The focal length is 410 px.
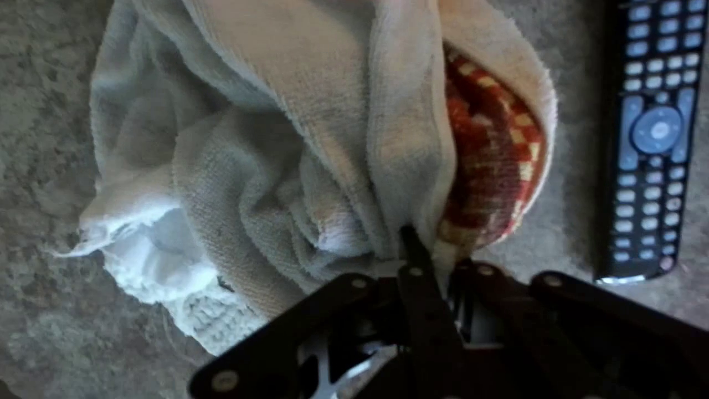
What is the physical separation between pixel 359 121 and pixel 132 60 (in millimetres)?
120

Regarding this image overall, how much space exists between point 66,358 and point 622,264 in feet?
1.228

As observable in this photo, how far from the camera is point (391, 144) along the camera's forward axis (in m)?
0.133

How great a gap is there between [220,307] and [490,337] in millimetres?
182

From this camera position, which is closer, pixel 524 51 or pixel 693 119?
pixel 524 51

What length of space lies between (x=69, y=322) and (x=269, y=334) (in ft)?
0.831

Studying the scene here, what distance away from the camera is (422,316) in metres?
0.098

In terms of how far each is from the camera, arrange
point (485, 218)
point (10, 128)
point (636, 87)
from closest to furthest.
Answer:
point (485, 218)
point (636, 87)
point (10, 128)

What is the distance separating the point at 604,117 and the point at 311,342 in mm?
218

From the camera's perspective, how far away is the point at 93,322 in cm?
27.6

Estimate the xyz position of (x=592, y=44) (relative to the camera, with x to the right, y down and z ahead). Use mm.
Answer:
(130, -87, 224)

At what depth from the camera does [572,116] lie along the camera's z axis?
238mm

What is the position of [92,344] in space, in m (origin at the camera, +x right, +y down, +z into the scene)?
(-0.184, 0.099, 0.282)

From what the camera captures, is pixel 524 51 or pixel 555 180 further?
pixel 555 180

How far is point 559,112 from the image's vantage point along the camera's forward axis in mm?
238

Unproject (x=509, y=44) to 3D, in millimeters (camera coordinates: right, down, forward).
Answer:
(51, -53, 137)

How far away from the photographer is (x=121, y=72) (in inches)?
7.36

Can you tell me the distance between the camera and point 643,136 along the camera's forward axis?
220mm

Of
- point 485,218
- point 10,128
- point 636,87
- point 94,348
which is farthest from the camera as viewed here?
point 94,348

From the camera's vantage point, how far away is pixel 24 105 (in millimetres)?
228

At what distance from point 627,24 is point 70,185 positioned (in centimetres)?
31.9

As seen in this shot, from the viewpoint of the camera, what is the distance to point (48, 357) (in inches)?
11.21

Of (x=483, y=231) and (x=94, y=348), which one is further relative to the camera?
(x=94, y=348)
